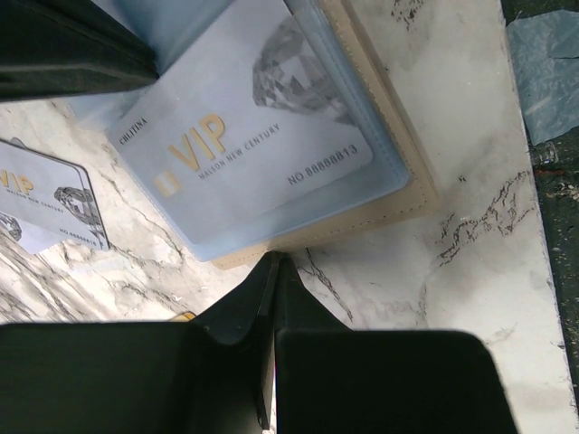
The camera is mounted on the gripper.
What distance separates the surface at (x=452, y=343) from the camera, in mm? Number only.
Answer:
33
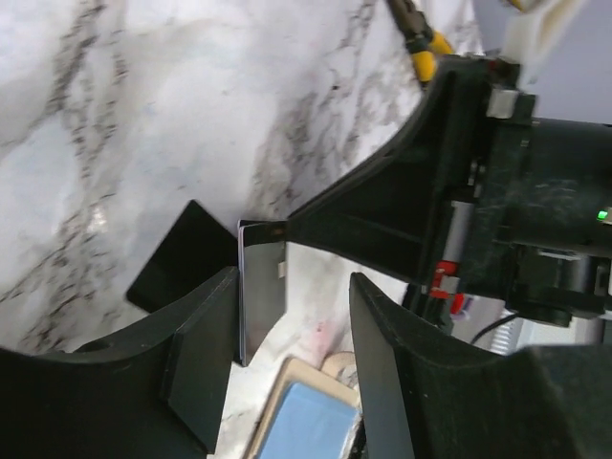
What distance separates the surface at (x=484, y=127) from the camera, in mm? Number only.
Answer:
145
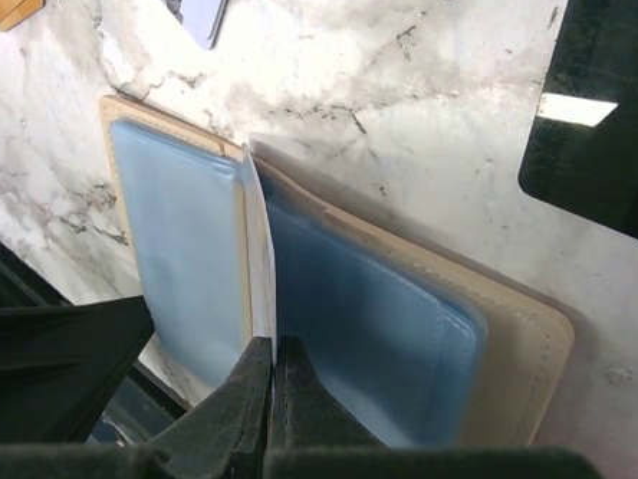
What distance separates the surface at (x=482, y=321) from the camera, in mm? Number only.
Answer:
114
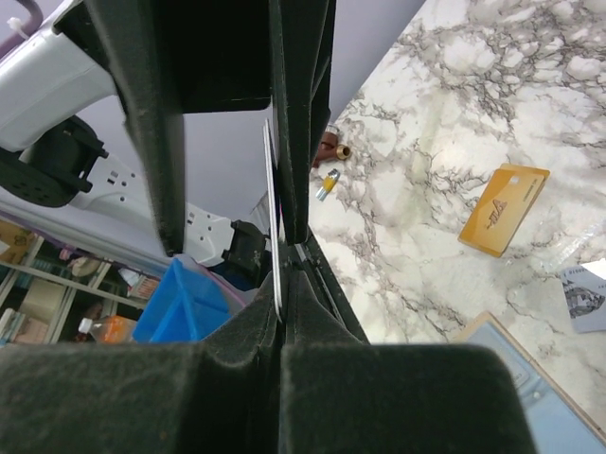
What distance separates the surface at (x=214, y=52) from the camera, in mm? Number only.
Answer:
139
